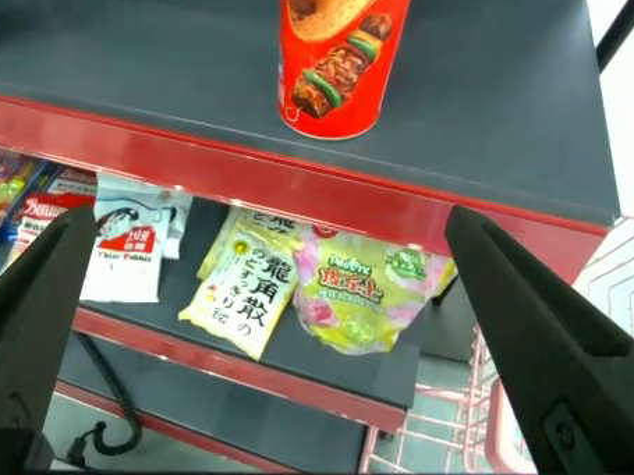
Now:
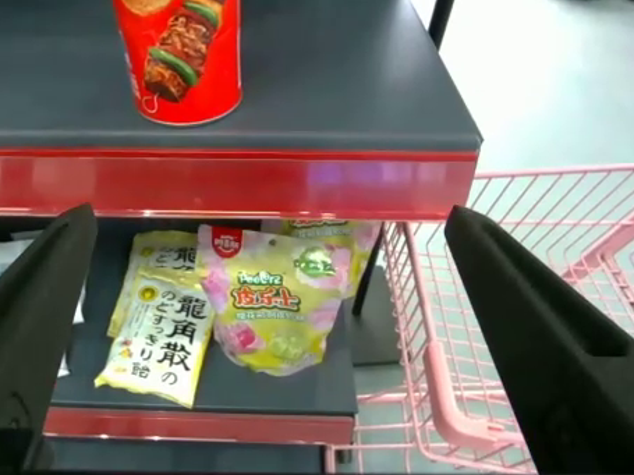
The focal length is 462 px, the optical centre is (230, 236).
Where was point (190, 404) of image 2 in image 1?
[257, 357]
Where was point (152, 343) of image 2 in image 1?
[235, 294]
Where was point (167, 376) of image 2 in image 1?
[243, 327]
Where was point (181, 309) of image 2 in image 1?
[268, 269]
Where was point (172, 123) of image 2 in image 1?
[306, 134]
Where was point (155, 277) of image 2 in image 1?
[250, 233]
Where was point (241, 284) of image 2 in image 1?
[330, 266]
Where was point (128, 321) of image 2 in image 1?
[218, 268]
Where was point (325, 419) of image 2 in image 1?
[377, 405]
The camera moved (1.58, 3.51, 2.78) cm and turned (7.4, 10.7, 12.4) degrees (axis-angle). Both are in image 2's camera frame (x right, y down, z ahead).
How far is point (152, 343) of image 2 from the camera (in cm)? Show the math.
Match in image 1: (235, 294)
Lens distortion: small
With the camera's turn undone = (235, 294) rotated by (-7.4, -10.7, -12.4) degrees = (167, 364)
Shift in y = 364 − 343 = 21 px
Pixels from centre = 364 − 236 = 128 px
Depth = (focal length × move down − pixels from centre × move ahead) / shift = (462 × 3.51 − 128 × 2.78) / 21 = (1621.62 − 355.84) / 21 = 1265.78 / 21 = 60.3 cm
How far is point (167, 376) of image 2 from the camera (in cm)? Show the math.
Match in image 1: (243, 327)
Lens distortion: small
With the camera's turn undone = (243, 327) rotated by (-7.4, -10.7, -12.4) degrees = (183, 396)
Shift in y = 396 − 376 = 20 px
Pixels from centre = 396 − 236 = 160 px
Depth = (focal length × move down − pixels from centre × move ahead) / shift = (462 × 3.51 − 160 × 2.78) / 20 = (1621.62 − 444.8) / 20 = 1176.82 / 20 = 58.8 cm
